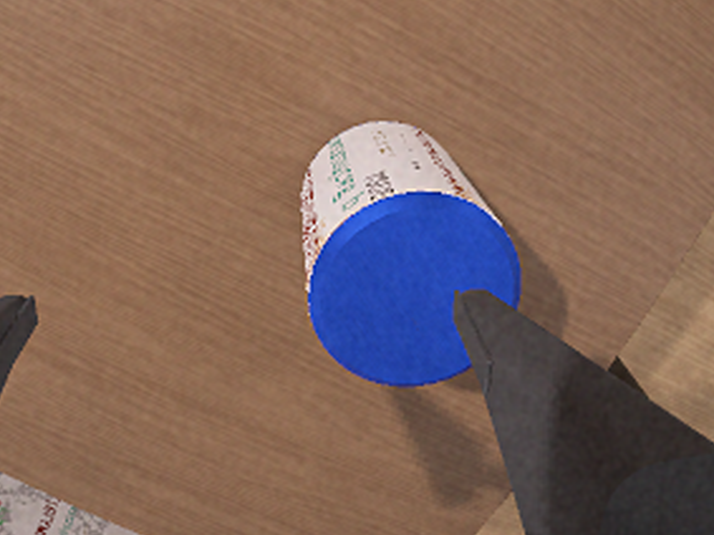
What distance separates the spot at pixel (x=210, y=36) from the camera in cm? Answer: 31.8 cm.
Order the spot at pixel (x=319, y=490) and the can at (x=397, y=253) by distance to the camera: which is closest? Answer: The can at (x=397, y=253).
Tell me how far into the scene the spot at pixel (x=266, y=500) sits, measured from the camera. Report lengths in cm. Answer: 42.4 cm.
